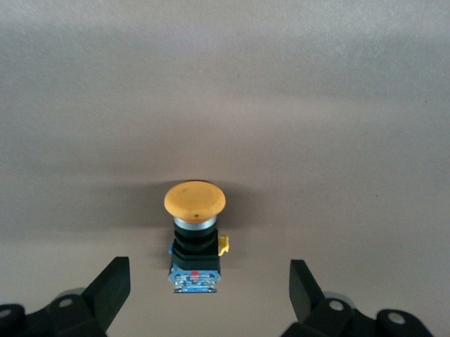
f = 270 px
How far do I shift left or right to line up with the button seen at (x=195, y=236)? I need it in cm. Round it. left: 1 centimeter
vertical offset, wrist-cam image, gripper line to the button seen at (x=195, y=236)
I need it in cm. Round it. up: 2 centimeters
